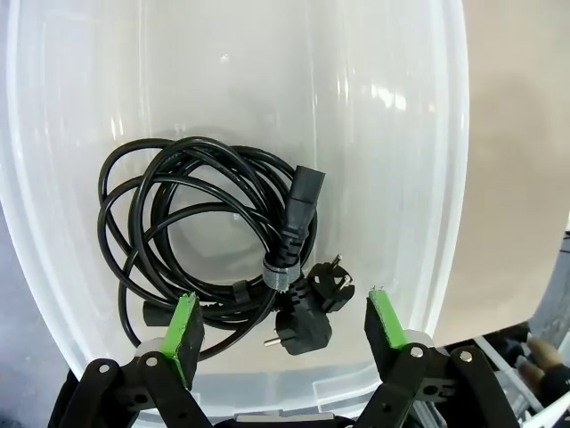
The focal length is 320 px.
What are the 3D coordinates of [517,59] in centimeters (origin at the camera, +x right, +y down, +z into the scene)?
(23.2, -15.9, 22.9)

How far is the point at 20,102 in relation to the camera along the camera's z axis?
110 mm

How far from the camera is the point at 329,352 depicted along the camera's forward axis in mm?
319

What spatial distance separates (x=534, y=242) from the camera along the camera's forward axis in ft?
1.031

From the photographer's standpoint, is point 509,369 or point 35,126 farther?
point 509,369

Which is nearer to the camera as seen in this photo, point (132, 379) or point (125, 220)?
point (132, 379)

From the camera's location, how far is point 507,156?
10.45 inches

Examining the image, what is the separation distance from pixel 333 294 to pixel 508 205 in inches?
8.85

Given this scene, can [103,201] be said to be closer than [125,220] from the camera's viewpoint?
Yes

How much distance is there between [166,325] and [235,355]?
0.321ft

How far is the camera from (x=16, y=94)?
0.350 ft

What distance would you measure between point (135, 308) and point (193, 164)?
12.3cm

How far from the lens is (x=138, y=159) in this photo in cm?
20.8

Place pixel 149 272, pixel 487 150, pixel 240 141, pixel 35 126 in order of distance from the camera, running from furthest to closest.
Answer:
pixel 487 150 > pixel 240 141 > pixel 149 272 > pixel 35 126

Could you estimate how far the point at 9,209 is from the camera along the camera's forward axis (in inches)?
4.44

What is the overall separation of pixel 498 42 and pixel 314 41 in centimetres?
18.5

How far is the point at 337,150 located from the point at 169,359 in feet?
0.614

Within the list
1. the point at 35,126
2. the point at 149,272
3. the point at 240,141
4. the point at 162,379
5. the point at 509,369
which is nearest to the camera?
the point at 162,379

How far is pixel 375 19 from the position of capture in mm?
206

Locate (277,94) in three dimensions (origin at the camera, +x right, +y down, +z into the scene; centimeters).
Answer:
(-0.4, -8.8, 21.6)

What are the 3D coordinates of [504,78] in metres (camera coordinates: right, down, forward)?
(0.211, -0.135, 0.235)

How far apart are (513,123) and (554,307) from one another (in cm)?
239.8

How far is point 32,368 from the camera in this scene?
1.367m
